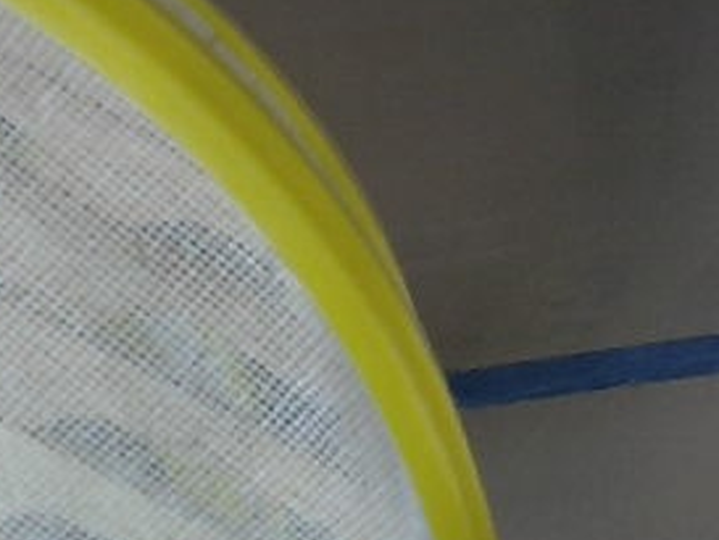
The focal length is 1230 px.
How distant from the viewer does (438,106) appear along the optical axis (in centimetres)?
28.7

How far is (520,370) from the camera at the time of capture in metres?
0.300

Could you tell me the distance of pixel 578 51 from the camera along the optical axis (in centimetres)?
28.4

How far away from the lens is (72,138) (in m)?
0.153

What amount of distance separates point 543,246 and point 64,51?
0.167 meters

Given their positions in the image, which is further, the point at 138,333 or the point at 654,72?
the point at 654,72

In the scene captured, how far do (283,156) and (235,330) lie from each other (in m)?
0.038

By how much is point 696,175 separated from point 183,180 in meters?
0.171

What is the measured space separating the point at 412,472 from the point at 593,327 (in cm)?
16.8

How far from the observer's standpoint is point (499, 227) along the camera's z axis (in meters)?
0.293

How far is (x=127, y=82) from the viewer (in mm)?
122

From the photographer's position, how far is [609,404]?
0.302 meters

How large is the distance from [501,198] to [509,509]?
0.079 metres

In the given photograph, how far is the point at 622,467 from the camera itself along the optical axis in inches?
12.01

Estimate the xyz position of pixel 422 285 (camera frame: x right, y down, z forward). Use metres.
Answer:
(0.015, 0.004, 0.296)

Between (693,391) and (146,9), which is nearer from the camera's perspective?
(146,9)

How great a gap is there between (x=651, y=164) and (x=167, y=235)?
0.165 meters

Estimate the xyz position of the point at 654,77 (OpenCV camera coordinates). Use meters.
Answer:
(0.069, -0.045, 0.285)

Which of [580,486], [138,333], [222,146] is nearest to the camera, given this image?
[222,146]

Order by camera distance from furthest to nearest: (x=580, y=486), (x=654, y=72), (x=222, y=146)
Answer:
(x=580, y=486)
(x=654, y=72)
(x=222, y=146)

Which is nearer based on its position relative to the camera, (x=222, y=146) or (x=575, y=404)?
(x=222, y=146)

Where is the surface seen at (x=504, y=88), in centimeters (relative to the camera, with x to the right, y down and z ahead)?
(3.4, -4.3, 28.6)

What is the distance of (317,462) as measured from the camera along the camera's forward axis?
16.3 centimetres
